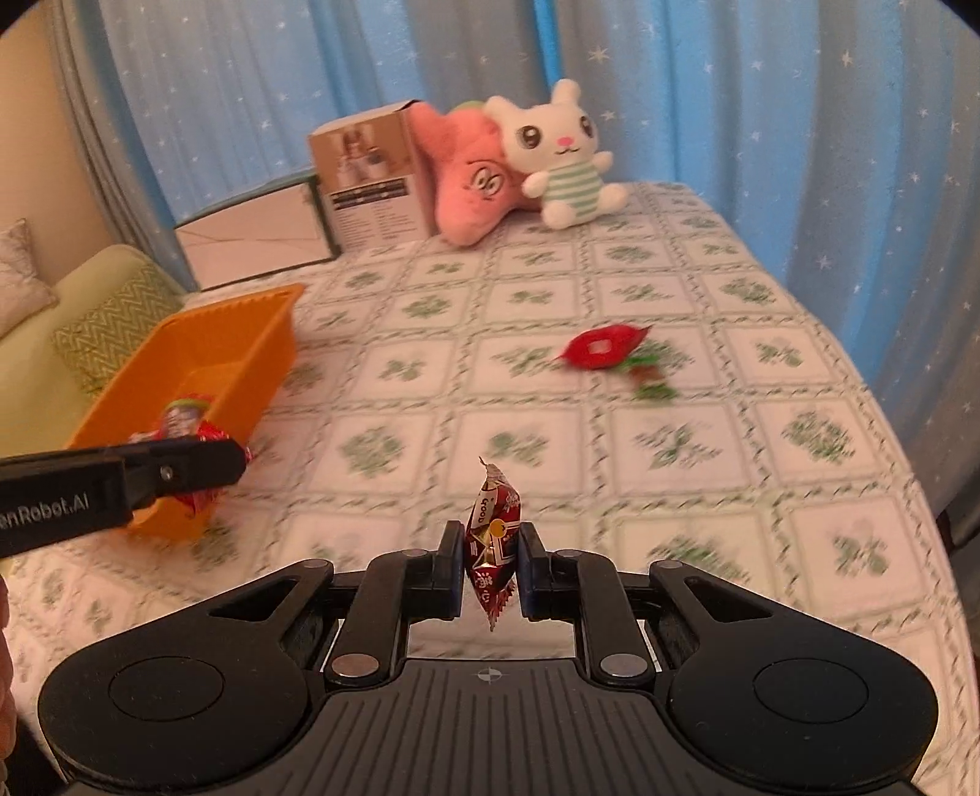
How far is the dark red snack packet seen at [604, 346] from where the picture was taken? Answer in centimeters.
31 centimeters
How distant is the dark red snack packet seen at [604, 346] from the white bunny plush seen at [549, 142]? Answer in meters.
0.30 meters
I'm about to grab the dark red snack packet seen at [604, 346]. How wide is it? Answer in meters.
0.03 meters
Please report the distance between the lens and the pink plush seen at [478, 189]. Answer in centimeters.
51 centimeters
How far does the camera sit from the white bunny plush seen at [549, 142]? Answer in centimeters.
44 centimeters
